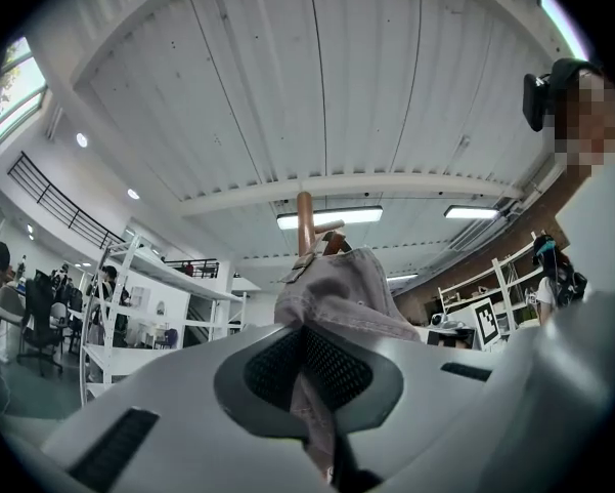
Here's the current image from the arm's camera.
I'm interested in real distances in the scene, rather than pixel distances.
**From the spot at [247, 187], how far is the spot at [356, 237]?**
About 208.5 centimeters.

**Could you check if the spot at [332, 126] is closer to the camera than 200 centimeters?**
yes

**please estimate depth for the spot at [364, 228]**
The camera is 258.1 centimeters from the spot at [364, 228].

